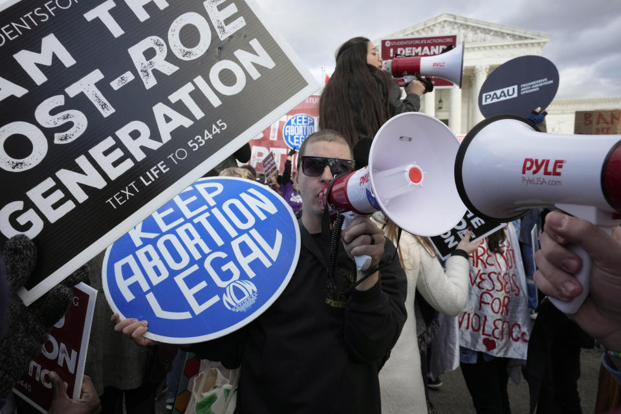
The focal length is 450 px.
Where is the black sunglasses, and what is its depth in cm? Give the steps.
Pixel: (322, 162)
Edges: (302, 165), (355, 165)
Size in the image = 355 - 302 = 53 px
Real size ~ 13.9 cm
Depth = focal length * real size / size in the image = 450 * 13.9 / 53 = 118.0 cm
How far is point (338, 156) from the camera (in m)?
1.200
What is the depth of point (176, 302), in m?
0.954
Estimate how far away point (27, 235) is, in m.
0.730
